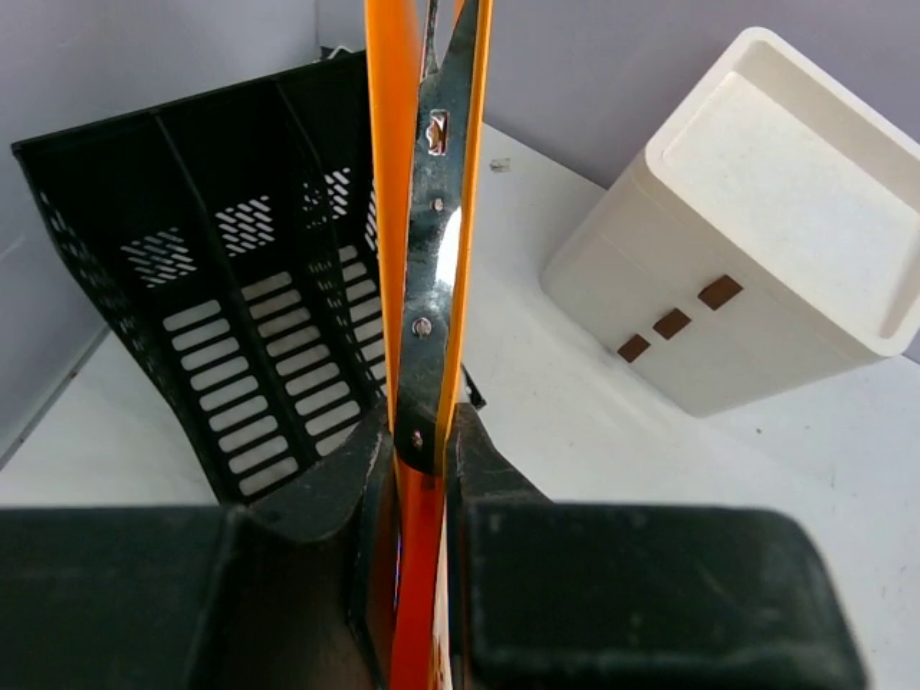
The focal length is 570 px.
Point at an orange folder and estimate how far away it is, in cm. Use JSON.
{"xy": [390, 216], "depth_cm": 12.8}
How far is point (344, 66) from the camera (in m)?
0.436
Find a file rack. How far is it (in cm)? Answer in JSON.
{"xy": [217, 302], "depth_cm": 60.9}
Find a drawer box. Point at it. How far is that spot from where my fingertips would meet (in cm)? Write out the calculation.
Where the fingertips would meet: pixel (429, 414), depth: about 14.9 cm
Drawer box: pixel (748, 232), depth: about 47.3 cm
Ahead = object depth - fingertip depth = 47.3 - 14.9 = 32.4 cm
Right of the fingertips: about 25.8 cm
Down from the fingertips: about -11.7 cm
Distance = sqrt(ahead^2 + right^2 + down^2) = sqrt(32.4^2 + 25.8^2 + (-11.7)^2) = 43.0 cm
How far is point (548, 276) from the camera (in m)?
0.670
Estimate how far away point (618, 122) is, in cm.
68.3
